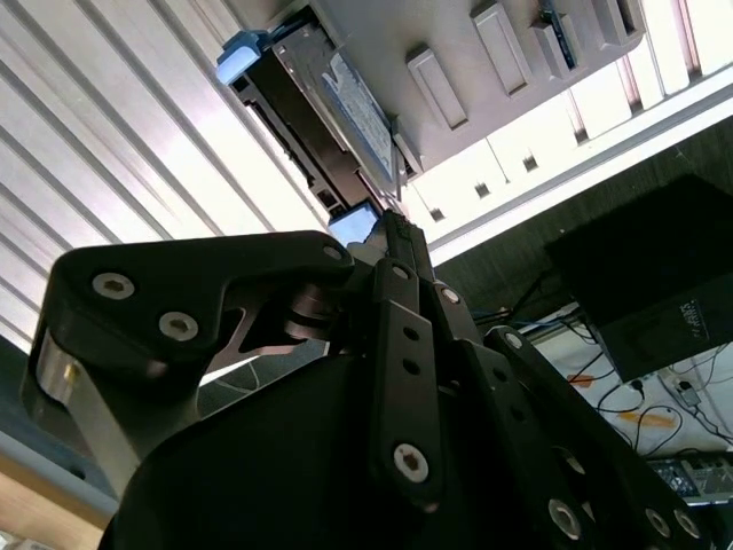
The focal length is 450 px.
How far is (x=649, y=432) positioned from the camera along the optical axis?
1574mm

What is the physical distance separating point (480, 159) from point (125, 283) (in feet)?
0.99

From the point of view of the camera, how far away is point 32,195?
35.4cm

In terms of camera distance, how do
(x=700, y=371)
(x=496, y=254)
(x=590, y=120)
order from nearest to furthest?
(x=590, y=120) < (x=496, y=254) < (x=700, y=371)

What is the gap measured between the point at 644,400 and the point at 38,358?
176.0cm

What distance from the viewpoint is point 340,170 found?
183mm

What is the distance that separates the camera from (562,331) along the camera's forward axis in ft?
4.29

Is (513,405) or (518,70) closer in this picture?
(513,405)

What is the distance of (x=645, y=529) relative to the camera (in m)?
0.07

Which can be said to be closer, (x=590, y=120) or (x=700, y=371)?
(x=590, y=120)

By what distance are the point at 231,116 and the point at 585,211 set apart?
3.787 ft

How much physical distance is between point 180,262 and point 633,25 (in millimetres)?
295

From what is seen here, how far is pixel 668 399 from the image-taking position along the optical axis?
148.4cm

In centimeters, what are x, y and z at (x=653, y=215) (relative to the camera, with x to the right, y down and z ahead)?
(73.0, -14.3, 113.8)

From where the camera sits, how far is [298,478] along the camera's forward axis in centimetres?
6.3

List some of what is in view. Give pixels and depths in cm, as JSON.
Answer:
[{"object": "fixture", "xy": [504, 69], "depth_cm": 28.9}, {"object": "disk", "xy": [333, 109], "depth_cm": 18.7}]

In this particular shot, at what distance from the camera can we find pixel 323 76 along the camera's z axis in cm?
20.0

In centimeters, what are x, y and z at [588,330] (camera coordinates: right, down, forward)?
(61.3, 16.0, 123.9)
